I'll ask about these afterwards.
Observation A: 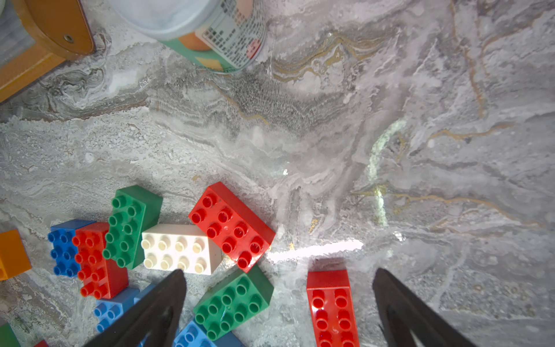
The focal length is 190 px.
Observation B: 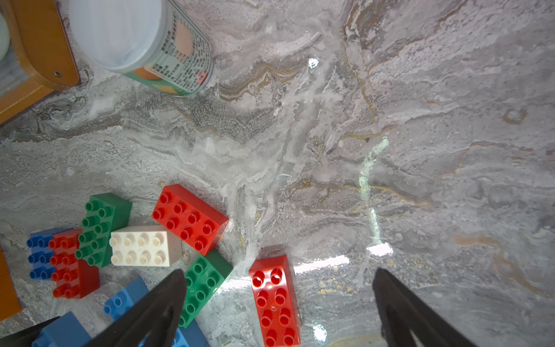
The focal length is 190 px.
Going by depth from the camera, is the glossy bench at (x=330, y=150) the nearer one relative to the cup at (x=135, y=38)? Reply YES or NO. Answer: NO
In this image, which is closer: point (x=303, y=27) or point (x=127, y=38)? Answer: point (x=127, y=38)
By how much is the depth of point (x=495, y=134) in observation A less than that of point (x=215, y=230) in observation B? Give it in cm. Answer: 4.9
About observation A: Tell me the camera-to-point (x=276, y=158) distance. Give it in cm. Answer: 15.6
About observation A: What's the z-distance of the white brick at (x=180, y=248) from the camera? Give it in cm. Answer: 16.1
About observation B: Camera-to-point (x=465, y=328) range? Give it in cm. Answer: 15.6
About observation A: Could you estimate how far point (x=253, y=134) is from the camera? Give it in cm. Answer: 15.7
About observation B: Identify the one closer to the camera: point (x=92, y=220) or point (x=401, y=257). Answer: point (x=401, y=257)
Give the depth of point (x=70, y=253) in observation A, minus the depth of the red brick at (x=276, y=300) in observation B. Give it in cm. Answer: 2.5
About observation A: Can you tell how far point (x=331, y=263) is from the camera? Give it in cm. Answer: 15.8
